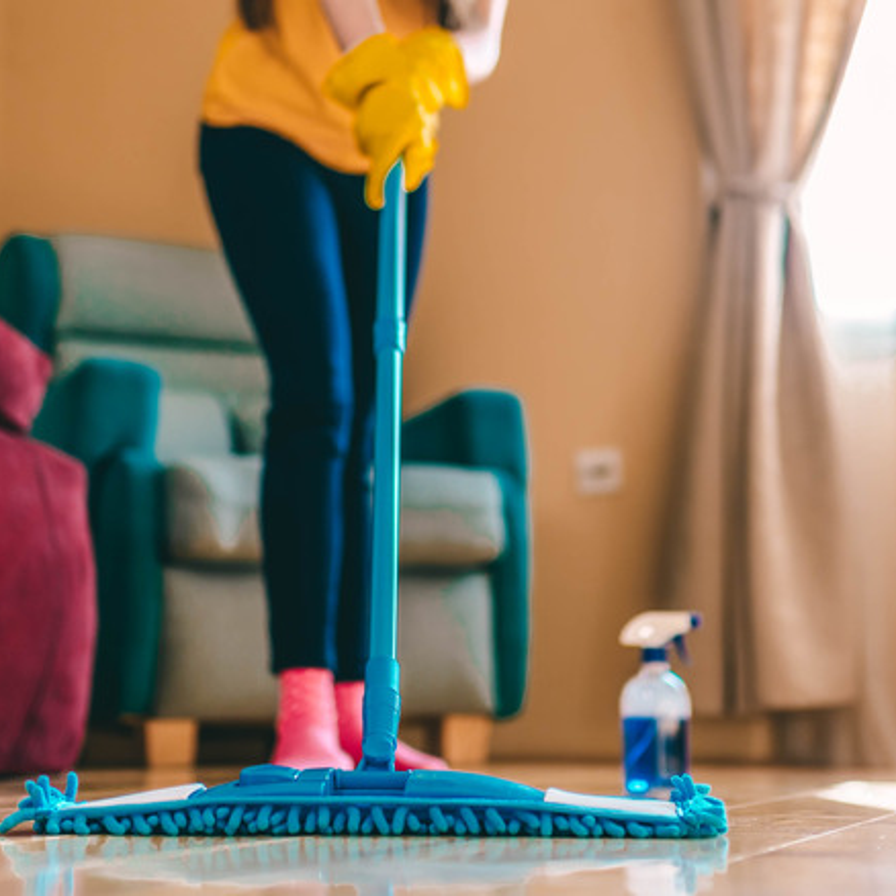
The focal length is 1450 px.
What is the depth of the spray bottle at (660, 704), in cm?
159.9
